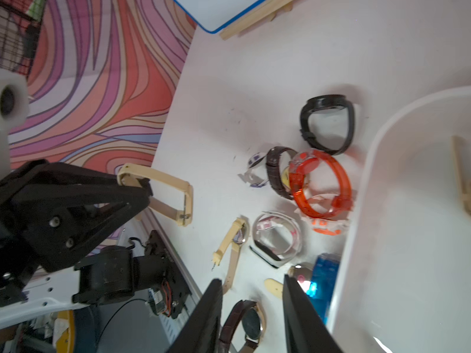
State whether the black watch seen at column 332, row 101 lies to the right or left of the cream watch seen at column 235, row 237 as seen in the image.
right
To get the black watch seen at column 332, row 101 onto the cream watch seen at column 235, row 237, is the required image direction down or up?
down
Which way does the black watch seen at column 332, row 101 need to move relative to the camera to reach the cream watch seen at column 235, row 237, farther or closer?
farther
